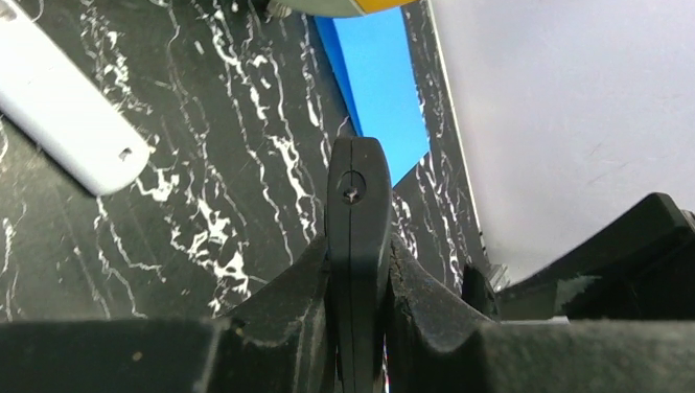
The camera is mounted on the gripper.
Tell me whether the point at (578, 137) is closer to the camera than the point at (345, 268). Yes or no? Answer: no
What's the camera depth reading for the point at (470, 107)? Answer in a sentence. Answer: It's 31.0 inches away.
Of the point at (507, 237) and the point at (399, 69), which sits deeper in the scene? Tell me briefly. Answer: Looks like the point at (507, 237).
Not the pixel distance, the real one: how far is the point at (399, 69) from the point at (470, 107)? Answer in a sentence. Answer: The distance is about 10.1 inches.
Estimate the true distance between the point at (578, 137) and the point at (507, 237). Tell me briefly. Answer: Roughly 8.7 inches in a straight line.
